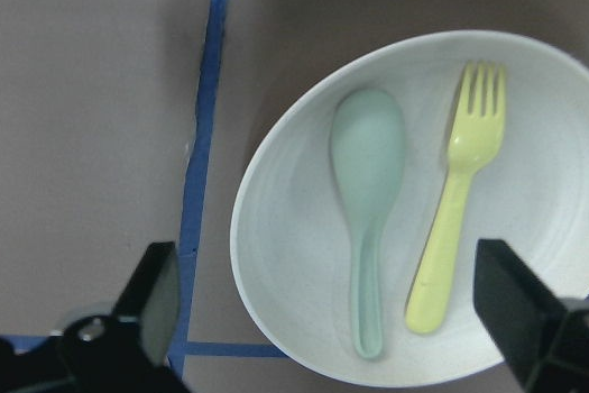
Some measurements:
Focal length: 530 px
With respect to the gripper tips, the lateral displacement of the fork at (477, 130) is three inches right.
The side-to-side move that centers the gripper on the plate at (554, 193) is five inches right.
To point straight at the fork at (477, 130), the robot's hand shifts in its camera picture up.
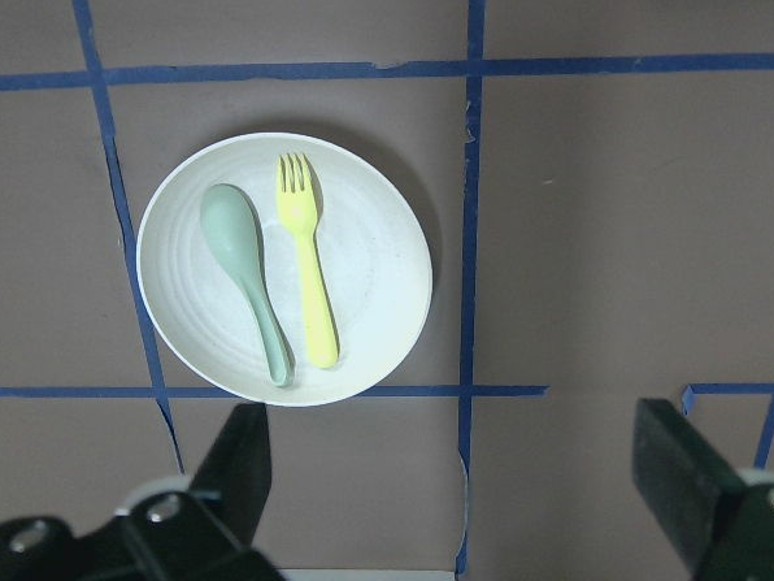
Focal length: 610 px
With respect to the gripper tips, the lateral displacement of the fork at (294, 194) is four inches left.
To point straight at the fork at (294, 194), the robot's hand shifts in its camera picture up.
